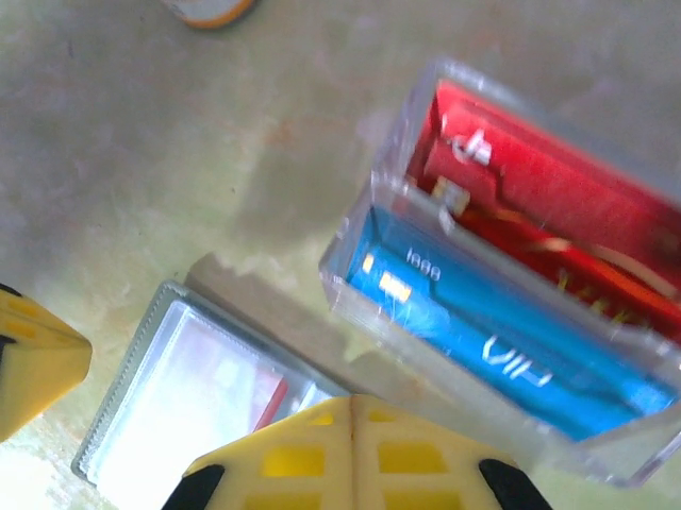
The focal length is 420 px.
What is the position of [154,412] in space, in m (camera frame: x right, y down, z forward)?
(-0.083, 0.069, 0.181)

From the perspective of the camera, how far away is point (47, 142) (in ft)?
0.710

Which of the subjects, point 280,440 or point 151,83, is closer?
point 280,440

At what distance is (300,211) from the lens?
0.179 m

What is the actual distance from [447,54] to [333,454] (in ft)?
0.517

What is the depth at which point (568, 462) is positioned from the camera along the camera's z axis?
14.9cm

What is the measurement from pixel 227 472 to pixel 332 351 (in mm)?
112

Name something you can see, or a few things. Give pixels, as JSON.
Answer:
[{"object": "clear plastic box", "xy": [511, 267]}]

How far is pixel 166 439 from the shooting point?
0.179 metres

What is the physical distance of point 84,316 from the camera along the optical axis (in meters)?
0.205

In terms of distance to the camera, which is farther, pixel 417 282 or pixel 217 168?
pixel 217 168

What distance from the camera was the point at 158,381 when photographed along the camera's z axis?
0.182 m

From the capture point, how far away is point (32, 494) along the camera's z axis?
207 millimetres

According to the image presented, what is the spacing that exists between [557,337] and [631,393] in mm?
23

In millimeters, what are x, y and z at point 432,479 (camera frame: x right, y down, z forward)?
(13, 32, 59)

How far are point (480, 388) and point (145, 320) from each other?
0.487ft

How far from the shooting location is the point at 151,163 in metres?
0.199

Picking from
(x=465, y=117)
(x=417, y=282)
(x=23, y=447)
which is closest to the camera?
(x=465, y=117)
